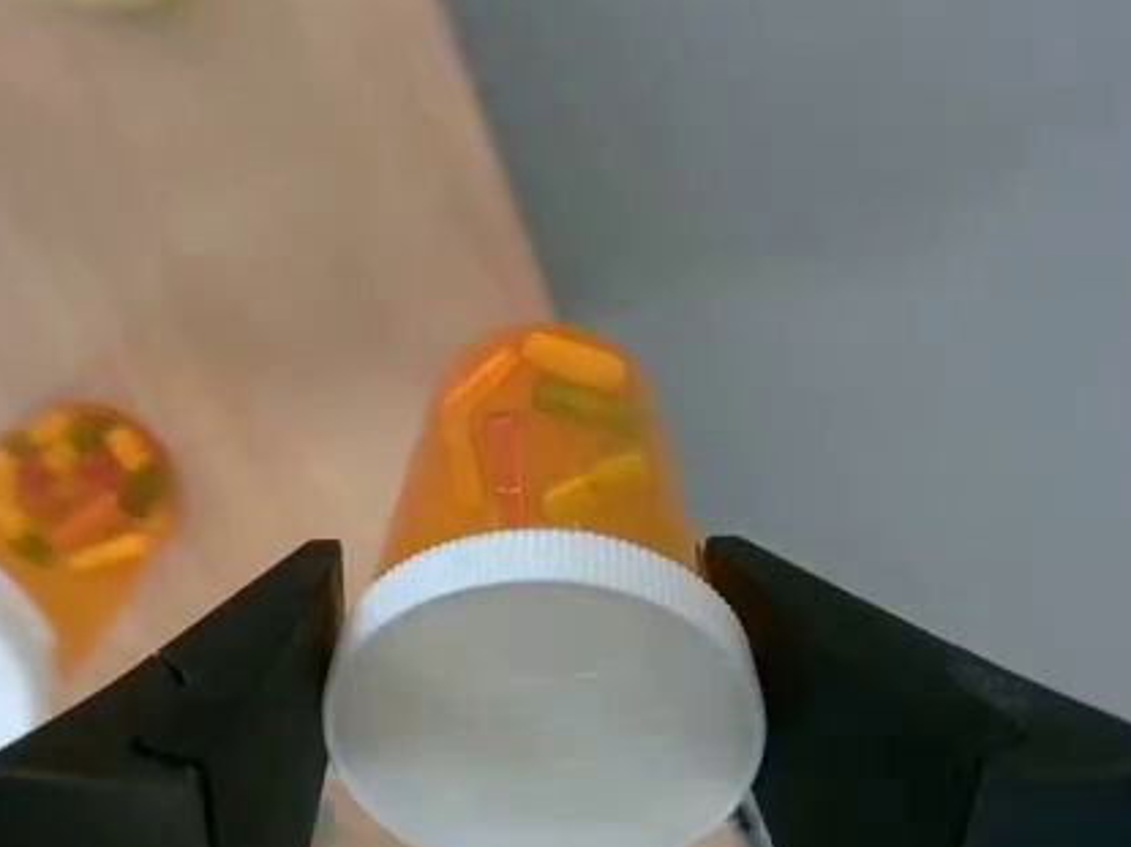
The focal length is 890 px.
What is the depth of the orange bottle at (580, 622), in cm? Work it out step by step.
True span ≈ 4.1 cm
Endpoints: (386, 547), (760, 692)
Span in the image = √((760 - 386)² + (692 - 547)²) = 401 px
Distance = focal length × true span / span in the image = 890 × 4.1 / 401 = 9.1 cm
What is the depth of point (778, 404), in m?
0.21
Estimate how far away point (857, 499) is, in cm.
22.2
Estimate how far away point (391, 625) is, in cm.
8.3
